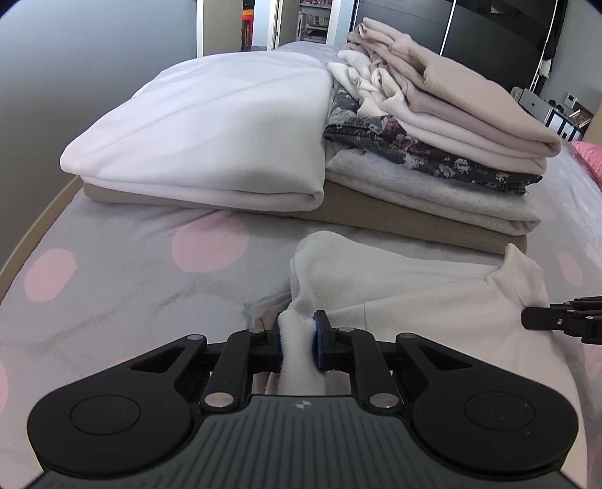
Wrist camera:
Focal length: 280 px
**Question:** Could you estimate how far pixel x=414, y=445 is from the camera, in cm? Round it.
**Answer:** 4 centimeters.

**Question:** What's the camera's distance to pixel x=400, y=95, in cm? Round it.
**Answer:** 18 centimeters.

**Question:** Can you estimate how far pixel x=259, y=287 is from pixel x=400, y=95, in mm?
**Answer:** 192 millimeters.

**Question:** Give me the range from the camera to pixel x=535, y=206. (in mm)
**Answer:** 385 millimeters.

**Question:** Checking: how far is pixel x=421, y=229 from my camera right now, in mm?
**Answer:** 263 millimeters.

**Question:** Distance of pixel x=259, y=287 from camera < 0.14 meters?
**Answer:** Nope.

